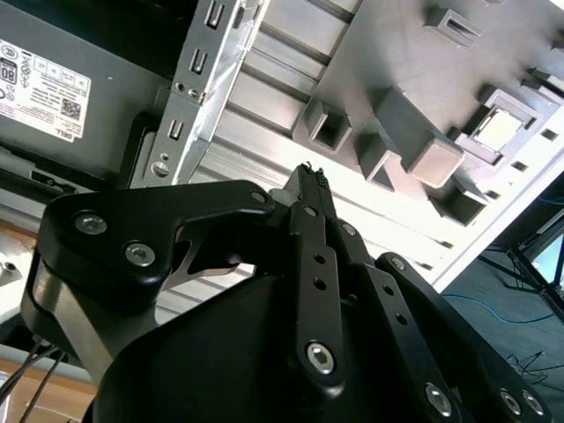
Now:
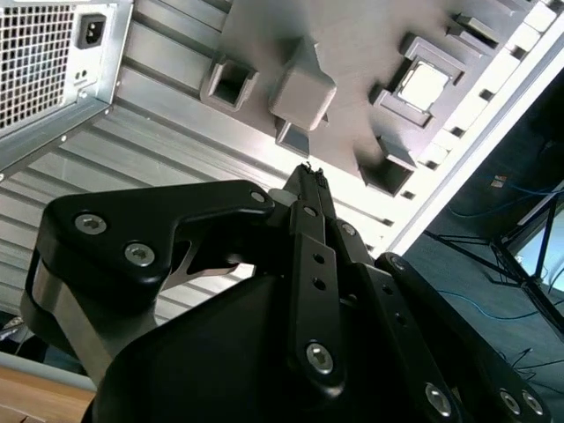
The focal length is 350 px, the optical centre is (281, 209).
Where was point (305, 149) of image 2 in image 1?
[389, 185]
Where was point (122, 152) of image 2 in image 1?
hidden
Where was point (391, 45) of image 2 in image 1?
[470, 94]
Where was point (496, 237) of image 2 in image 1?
[514, 245]
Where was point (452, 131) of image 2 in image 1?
[515, 166]
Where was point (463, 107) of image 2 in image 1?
[528, 146]
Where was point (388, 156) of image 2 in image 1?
[464, 192]
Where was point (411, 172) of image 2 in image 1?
[484, 205]
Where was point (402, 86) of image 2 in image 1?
[479, 130]
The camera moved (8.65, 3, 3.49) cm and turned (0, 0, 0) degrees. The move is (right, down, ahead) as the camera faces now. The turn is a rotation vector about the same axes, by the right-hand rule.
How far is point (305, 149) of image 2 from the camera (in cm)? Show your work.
In image 1: (389, 185)
Lens distortion: small
Corrected for the turn = (389, 185) rotated by (0, 0, 0) degrees = (389, 185)
Parallax in x = 389 - 305 = 84 px
Pixels from centre = 389 - 281 = 108 px
Depth = (focal length · move right - pixels from centre · move ahead) / parallax = (350 · 8.65 - 108 · 3.49) / 84 = (3027.5 - 376.92) / 84 = 2650.58 / 84 = 31.6 cm
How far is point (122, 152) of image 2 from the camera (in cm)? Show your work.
In image 1: hidden, so can't triangulate
Depth by eye ≈ 36.3 cm
